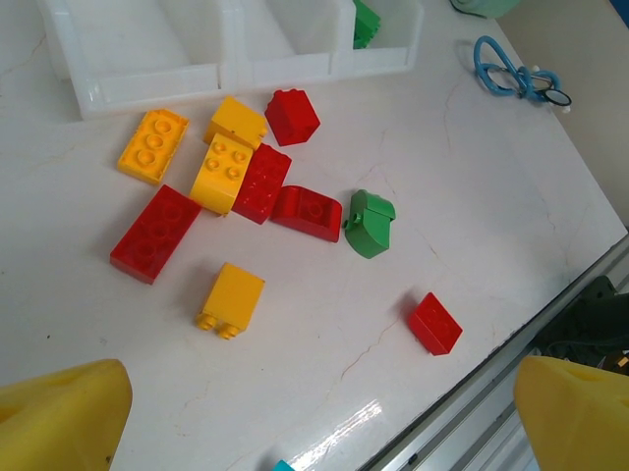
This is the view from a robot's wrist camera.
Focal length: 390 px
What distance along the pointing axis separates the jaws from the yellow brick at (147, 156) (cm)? 21.6 cm ahead.
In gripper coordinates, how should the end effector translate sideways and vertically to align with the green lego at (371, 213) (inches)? In the gripper's own frame, pointing the fingers straight at the green lego at (371, 213) calls for a shift of 1.9 in right and 2.4 in down.
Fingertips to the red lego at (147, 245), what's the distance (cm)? The fingertips are 19.8 cm from the red lego at (147, 245).
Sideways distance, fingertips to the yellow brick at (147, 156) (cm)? For the yellow brick at (147, 156): 12.9 cm left.
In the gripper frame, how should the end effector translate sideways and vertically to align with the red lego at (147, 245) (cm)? To center the red lego at (147, 245) on the tool axis, the gripper moves 11.3 cm left and 4.5 cm down.
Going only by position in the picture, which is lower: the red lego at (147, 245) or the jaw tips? In the picture, the jaw tips appear lower than the red lego at (147, 245).
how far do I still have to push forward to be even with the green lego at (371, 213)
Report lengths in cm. Looks like 25.3 cm.
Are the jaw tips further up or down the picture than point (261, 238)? In the picture, the jaw tips appear further down.
